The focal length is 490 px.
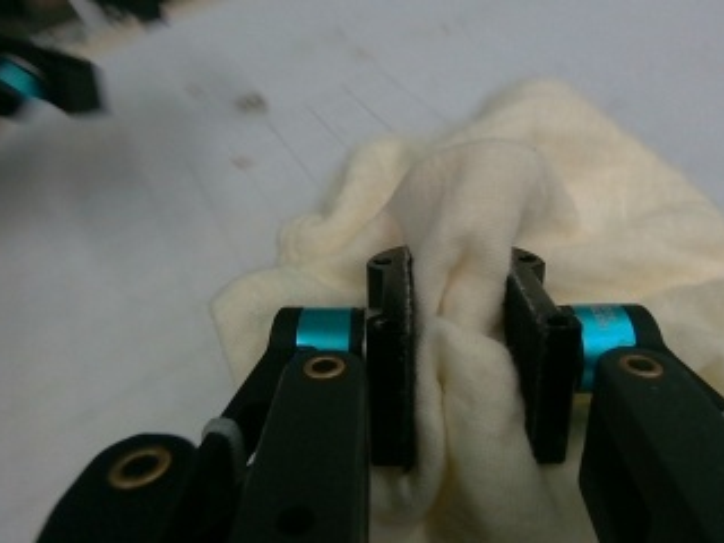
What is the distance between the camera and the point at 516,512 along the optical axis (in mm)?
80

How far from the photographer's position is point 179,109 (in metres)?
0.283

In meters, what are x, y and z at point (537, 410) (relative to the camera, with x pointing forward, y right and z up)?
(0.077, 0.028, -0.022)

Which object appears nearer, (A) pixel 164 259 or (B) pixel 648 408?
(B) pixel 648 408

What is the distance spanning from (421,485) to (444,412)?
0.52 inches

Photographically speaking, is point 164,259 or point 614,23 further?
point 614,23

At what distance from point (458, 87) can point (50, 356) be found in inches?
8.20

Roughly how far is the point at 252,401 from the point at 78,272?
18.6 centimetres

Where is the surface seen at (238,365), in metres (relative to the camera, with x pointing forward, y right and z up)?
(0.135, -0.033, -0.025)

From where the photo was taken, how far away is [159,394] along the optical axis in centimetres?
17.2

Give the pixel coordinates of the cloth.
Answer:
(555,193)

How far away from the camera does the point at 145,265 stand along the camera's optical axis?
8.33 inches

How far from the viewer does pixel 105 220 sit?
238mm

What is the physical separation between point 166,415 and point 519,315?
128 mm

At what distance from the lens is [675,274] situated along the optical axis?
0.117 meters

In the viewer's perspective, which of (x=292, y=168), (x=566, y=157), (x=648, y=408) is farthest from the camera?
(x=292, y=168)

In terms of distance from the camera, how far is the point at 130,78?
32.0 cm

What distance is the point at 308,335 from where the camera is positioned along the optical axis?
0.259 feet
